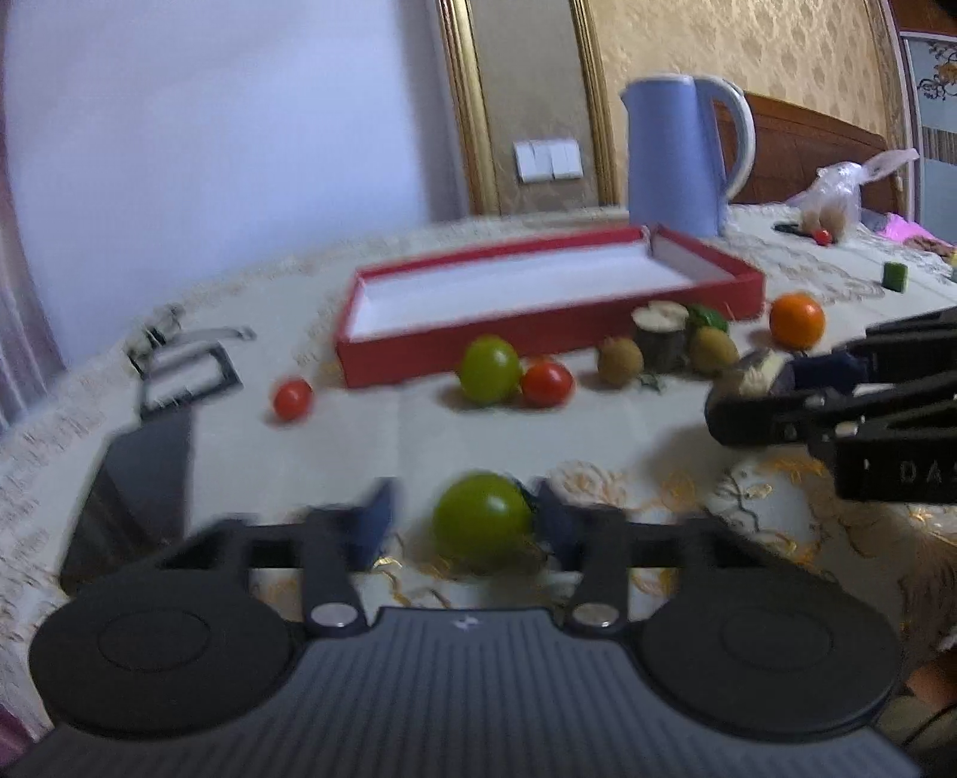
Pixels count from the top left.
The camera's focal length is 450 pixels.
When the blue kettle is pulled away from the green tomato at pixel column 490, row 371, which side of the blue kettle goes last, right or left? Left
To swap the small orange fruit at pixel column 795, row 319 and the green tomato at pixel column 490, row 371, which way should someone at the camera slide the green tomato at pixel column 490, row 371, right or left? Right
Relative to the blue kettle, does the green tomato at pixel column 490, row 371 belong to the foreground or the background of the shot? The foreground
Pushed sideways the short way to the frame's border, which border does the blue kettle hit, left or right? Right
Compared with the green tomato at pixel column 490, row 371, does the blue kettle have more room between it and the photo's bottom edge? Yes
